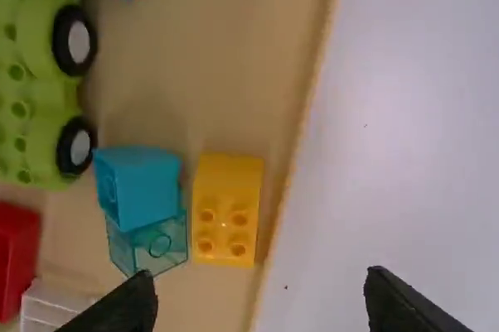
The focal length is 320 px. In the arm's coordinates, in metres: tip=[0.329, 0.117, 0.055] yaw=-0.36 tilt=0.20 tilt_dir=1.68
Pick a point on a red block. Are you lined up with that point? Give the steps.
Red block: pixel (8, 257)
Spot straight below the gripper: (274, 191)
Gap right in the image ~ -0.144 m
Gap up in the image ~ -0.033 m
Image right, in the arm's axes = (cos(yaw), sin(yaw)) = (cos(-0.36), sin(-0.36)) = (0.936, -0.352)
Image up, in the arm's axes = (-sin(yaw), cos(yaw)) = (0.352, 0.936)
Move = gap right * image right + gap up * image up = -0.144 * (0.936, -0.352) + (-0.033) * (0.352, 0.936) = (-0.146, 0.020) m
New position = tip + move = (0.329, 0.117) + (-0.146, 0.020) = (0.183, 0.137) m
Distance to move = sqrt((-0.146)**2 + 0.020**2) = 0.147 m
Lined up (within 0.02 m)? 0.147 >= 0.02, so no
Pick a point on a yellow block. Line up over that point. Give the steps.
Yellow block: pixel (228, 207)
Spot straight below the gripper: (274, 191)
Gap right in the image ~ -0.022 m
Gap up in the image ~ -0.001 m
Image right, in the arm's axes = (cos(yaw), sin(yaw)) = (cos(-0.36), sin(-0.36)) = (0.936, -0.352)
Image up, in the arm's axes = (-sin(yaw), cos(yaw)) = (0.352, 0.936)
Move = gap right * image right + gap up * image up = -0.022 * (0.936, -0.352) + (-0.001) * (0.352, 0.936) = (-0.021, 0.007) m
New position = tip + move = (0.329, 0.117) + (-0.021, 0.007) = (0.308, 0.124) m
Distance to move = sqrt((-0.021)**2 + 0.007**2) = 0.022 m
Lined up before the move (within 0.02 m)? 0.022 >= 0.02, so no
